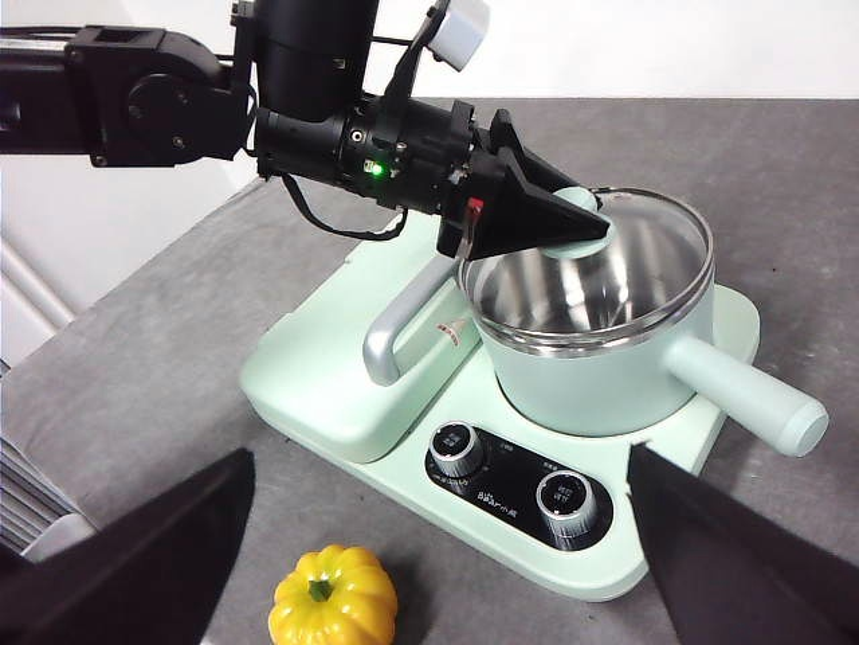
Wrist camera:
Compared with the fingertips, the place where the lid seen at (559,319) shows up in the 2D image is higher.
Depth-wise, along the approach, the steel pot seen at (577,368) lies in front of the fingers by 21.2 centimeters.
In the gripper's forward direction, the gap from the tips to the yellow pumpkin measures 18.5 centimeters.
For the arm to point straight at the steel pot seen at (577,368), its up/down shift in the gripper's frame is 8.1 centimeters down.
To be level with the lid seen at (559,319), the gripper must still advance 27.4 centimeters.
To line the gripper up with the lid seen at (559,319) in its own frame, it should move 7.9 centimeters right and 7.4 centimeters down.
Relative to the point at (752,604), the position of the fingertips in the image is higher.
